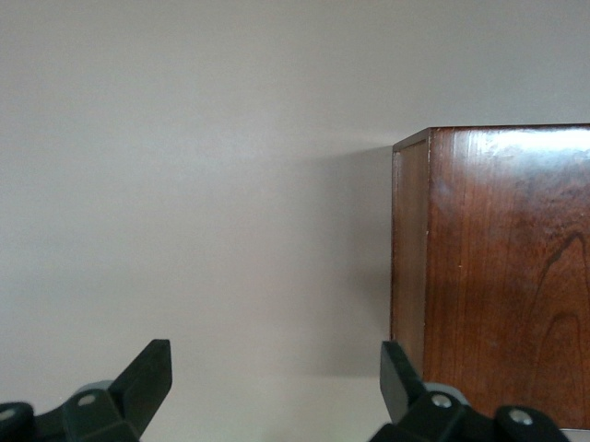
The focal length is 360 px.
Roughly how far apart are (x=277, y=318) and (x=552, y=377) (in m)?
0.402

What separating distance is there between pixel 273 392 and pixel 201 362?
144 mm

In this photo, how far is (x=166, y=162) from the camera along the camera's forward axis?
0.619 m

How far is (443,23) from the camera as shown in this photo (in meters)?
0.557

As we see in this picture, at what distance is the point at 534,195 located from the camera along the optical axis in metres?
0.377

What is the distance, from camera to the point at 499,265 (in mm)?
388

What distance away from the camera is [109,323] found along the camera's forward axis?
0.665 meters

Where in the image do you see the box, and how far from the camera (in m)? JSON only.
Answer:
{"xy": [497, 267], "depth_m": 0.388}

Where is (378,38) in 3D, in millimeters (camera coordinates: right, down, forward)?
(129, -299, 567)

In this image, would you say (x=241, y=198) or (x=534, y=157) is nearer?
(x=534, y=157)

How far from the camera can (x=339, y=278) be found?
2.035 feet

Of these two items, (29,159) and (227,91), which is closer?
(227,91)

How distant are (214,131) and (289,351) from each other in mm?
410

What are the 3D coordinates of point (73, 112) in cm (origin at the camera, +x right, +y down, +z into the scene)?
(-39.3, -19.7, 62.0)

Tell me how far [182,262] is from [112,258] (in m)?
0.130

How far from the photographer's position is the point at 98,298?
66.0cm

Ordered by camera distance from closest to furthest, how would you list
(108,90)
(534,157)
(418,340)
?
(534,157), (418,340), (108,90)

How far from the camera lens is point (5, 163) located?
640 mm
